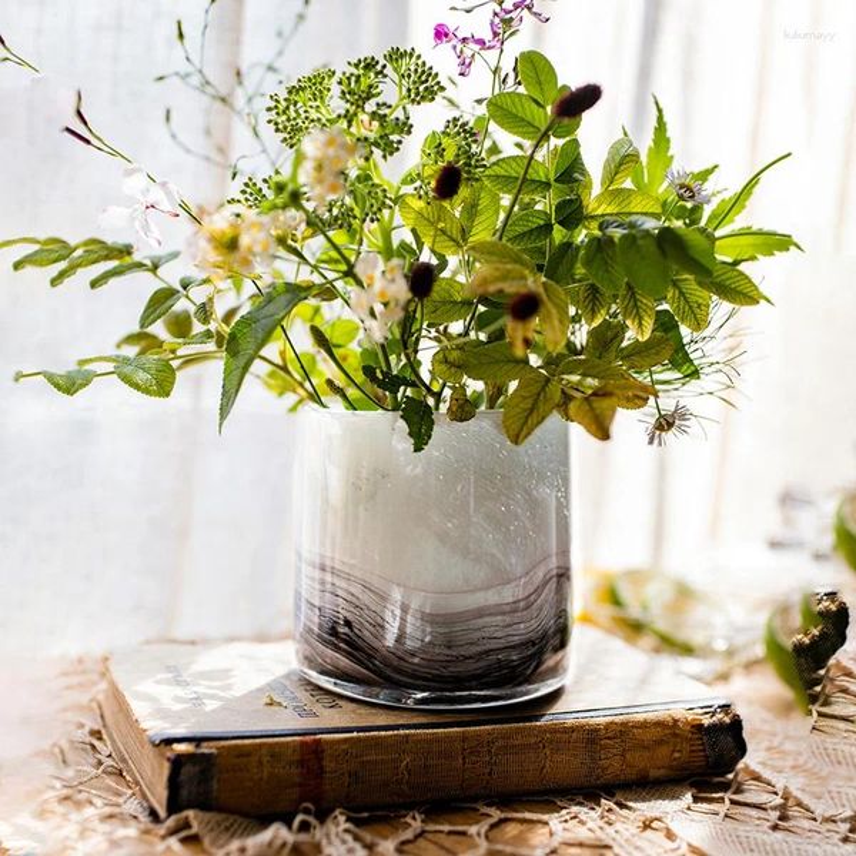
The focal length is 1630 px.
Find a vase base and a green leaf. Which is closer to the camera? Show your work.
Vase base: at (434, 695), depth ~ 69.7 cm
Green leaf: at (253, 340), depth ~ 62.8 cm
Comparison: 62.8 < 69.7
Answer: green leaf
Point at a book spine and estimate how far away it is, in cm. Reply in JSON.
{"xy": [457, 762], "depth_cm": 67.8}
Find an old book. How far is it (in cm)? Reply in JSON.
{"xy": [398, 751], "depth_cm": 67.0}
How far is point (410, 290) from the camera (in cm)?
63.3
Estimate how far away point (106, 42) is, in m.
0.909
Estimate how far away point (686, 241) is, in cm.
62.3
